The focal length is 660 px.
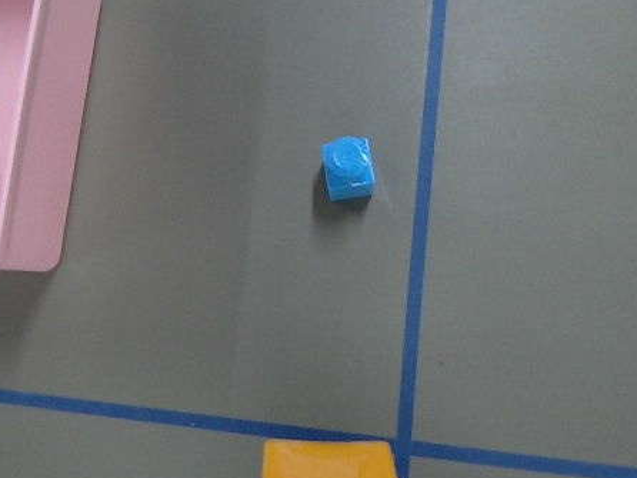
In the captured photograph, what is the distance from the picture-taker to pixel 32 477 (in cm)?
45.3

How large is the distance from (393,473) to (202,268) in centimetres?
31.4

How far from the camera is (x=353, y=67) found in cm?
48.3

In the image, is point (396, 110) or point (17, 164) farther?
point (396, 110)

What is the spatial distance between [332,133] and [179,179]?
0.116m

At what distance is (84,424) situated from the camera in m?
0.456

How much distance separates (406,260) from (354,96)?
125 millimetres

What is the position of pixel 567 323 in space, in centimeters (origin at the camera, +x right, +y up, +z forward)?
(16.5, -5.6, 45.0)

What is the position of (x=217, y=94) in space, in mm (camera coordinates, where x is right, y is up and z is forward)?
(-75, 107, 486)

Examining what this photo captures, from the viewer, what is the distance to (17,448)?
456mm

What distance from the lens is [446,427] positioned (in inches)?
17.49

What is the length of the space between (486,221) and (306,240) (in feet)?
0.408

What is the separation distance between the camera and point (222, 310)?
463 mm

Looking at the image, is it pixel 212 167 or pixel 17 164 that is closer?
pixel 17 164

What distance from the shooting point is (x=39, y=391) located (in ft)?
1.513

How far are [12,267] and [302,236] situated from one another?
19.2 cm

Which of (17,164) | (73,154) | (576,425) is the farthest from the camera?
(73,154)

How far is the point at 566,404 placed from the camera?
44.3cm

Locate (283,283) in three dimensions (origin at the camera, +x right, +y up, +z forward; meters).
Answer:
(-0.025, -0.031, 0.463)

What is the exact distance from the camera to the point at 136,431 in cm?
45.4

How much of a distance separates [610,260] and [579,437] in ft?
0.388

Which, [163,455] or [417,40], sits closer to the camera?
[163,455]

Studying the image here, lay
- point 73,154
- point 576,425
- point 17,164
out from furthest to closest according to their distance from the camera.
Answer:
point 73,154, point 576,425, point 17,164
